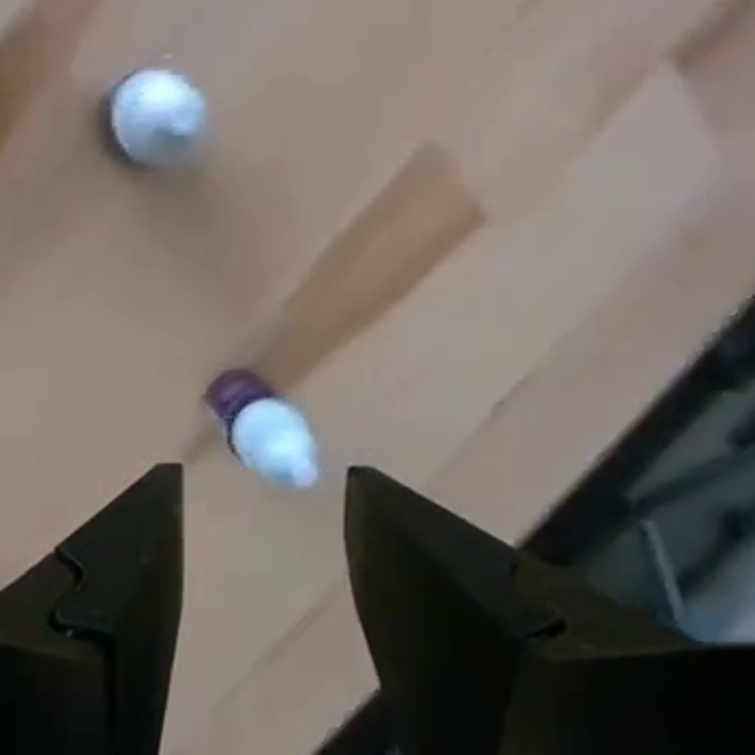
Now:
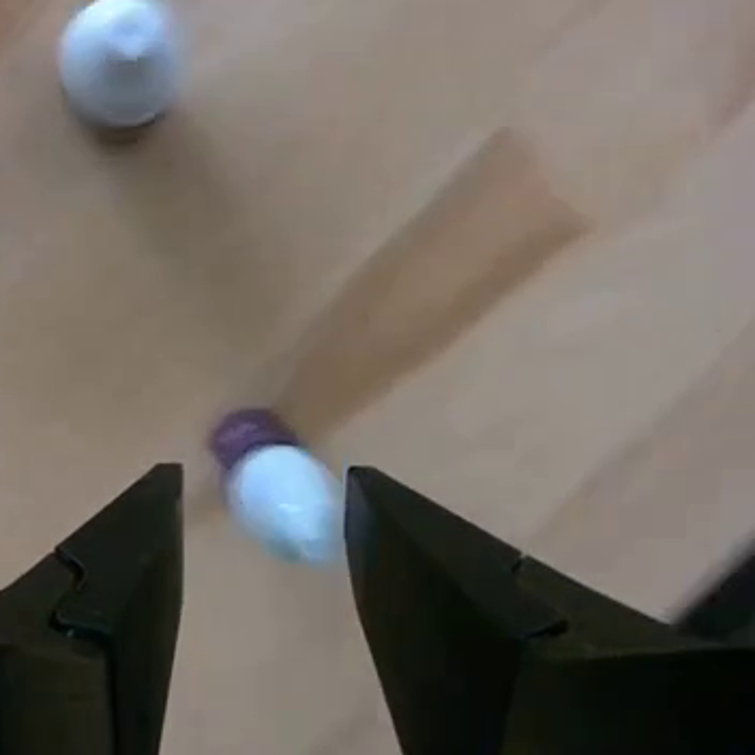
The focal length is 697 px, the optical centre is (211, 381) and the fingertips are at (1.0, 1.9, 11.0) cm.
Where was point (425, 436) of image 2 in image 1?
[370, 383]
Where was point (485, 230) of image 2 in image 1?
[413, 222]
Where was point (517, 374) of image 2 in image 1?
[437, 332]
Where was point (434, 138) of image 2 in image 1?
[375, 150]
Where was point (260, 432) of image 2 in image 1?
[249, 389]
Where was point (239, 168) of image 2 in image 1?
[229, 183]
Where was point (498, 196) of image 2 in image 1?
[423, 194]
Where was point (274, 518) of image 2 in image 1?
[267, 455]
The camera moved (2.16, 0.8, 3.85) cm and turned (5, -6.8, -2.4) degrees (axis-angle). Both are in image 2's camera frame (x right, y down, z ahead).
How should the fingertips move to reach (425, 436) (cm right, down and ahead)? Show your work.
In image 1: (370, 383)
Lens distortion: small
With the camera's turn undone = (370, 383) rotated by (-5, 6.8, 2.4) degrees = (459, 454)
Disparity in x = 459 - 425 = 34 px
Pixels from centre = 459 - 211 = 248 px
Depth = (focal length · move right - pixels from centre · move ahead) / disparity = (697 · 2.16 - 248 · 3.85) / 34 = (1505.52 - 954.8) / 34 = 550.72 / 34 = 16.2 cm
Right of the camera = (x - centre x) · depth / focal length = (425 - 211) · 16.2 / 697 = 5.0 cm
Down from the camera = (y - centre y) · depth / focal length = (436 - 381) · 16.2 / 697 = 1.3 cm
From the fingertips = (right, down, depth) - fingertips = (5.0, 1.3, 16.2) - (1.0, 1.9, 11.0) = (4.0, -0.6, 5.2) cm
Between the fingers? no
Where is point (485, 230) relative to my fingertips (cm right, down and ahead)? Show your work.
In image 1: (413, 222)
Lens distortion: small
With the camera's turn undone = (413, 222) rotated by (-5, 6.8, 2.4) degrees = (508, 290)
Disparity in y = 290 - 230 = 60 px
Pixels from centre = 290 - 381 = -91 px
Depth = (focal length · move down - pixels from centre · move ahead) / disparity = (697 · 0.8 - (-91) · 3.85) / 60 = (557.6 - (-350.35)) / 60 = 907.95 / 60 = 15.1 cm
Right of the camera = (x - centre x) · depth / focal length = (485 - 211) · 15.1 / 697 = 5.9 cm
Down from the camera = (y - centre y) · depth / focal length = (230 - 381) · 15.1 / 697 = -3.3 cm
From the fingertips = (right, down, depth) - fingertips = (5.9, -3.3, 15.1) - (1.0, 1.9, 11.0) = (4.9, -5.2, 4.1) cm
Between the fingers? no
